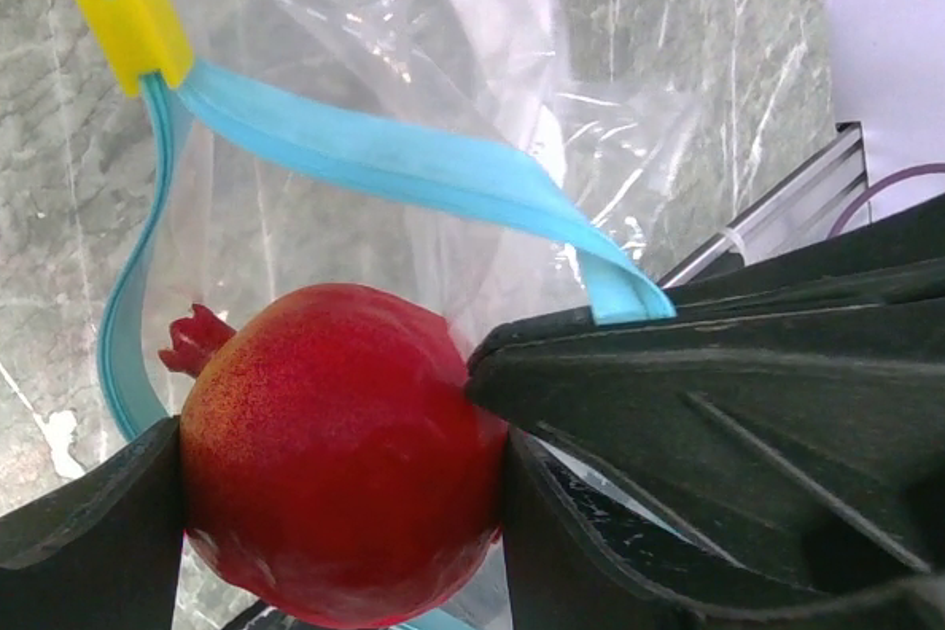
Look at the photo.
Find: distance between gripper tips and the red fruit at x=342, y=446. 31 mm
